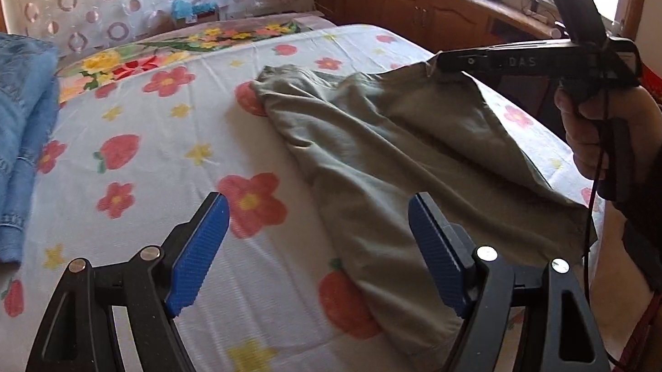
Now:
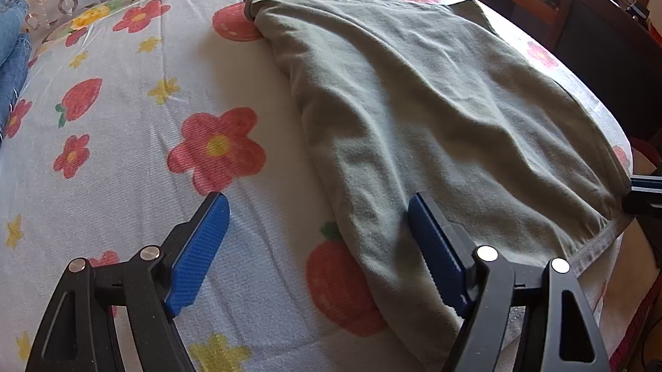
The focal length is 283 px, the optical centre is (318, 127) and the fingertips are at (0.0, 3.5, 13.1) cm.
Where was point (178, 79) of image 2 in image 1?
[210, 145]
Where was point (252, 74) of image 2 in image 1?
[273, 146]
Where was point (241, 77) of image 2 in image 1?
[264, 148]
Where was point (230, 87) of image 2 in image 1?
[256, 155]
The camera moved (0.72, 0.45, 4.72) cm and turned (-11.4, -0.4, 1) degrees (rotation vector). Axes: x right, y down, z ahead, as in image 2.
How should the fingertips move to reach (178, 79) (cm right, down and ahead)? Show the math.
Same point in image 1: (210, 145)
Lens distortion: too large to triangulate
Depth by eye ≈ 16.8 cm
Right of the camera ≈ -9.2 cm
Down from the camera ≈ -3.1 cm
Offset = (right, down, depth) - fingertips = (-9.2, -3.1, 16.8) - (0.0, 3.5, 13.1) = (-9.2, -6.6, 3.7) cm
Between the fingers? no
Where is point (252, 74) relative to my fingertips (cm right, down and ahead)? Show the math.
Same point in image 1: (273, 146)
Lens distortion: small
With the camera's turn undone = (273, 146) rotated by (11.4, 0.4, -1) degrees = (275, 90)
Parallax in x = 275 - 252 = 23 px
Pixels from centre = 275 - 318 = -43 px
Depth = (focal length · move right - pixels from centre · move ahead) / parallax = (283 · 0.72 - (-43) · 4.72) / 23 = (203.76 - (-202.96)) / 23 = 406.72 / 23 = 17.7 cm
Right of the camera = (x - centre x) · depth / focal length = (252 - 318) · 17.7 / 283 = -4.1 cm
Down from the camera = (y - centre y) · depth / focal length = (74 - 127) · 17.7 / 283 = -3.3 cm
Offset = (right, down, depth) - fingertips = (-4.1, -3.3, 17.7) - (0.0, 3.5, 13.1) = (-4.1, -6.8, 4.6) cm
Between the fingers? no
